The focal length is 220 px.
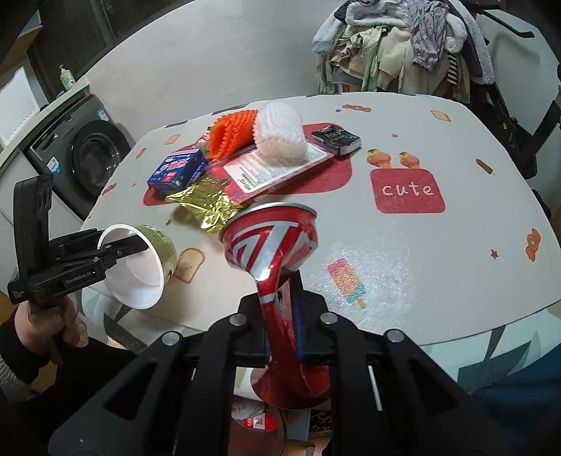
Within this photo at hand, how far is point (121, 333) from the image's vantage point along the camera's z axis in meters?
0.21

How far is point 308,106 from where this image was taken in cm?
41.9

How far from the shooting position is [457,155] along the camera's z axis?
0.24m

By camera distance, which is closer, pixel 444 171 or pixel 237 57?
pixel 444 171

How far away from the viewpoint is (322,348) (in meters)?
0.07

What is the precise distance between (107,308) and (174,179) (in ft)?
0.76

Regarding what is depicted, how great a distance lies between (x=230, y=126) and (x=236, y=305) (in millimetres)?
224

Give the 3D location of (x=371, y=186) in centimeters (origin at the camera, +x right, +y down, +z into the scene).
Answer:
(11.3, -4.8, 24.9)

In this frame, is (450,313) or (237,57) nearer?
(450,313)

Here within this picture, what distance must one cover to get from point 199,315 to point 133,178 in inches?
16.05

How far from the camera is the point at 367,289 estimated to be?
0.593ft

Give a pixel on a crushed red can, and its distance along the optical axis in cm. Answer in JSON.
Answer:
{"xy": [277, 267], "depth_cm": 8.4}

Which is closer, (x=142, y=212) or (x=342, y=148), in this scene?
(x=342, y=148)

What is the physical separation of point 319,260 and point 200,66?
1161mm

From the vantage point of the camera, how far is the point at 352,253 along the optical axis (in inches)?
8.09

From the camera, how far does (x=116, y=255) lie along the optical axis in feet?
0.53

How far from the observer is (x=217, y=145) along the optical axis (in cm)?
28.6

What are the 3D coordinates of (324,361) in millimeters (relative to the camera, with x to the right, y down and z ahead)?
(15, 48, 63)
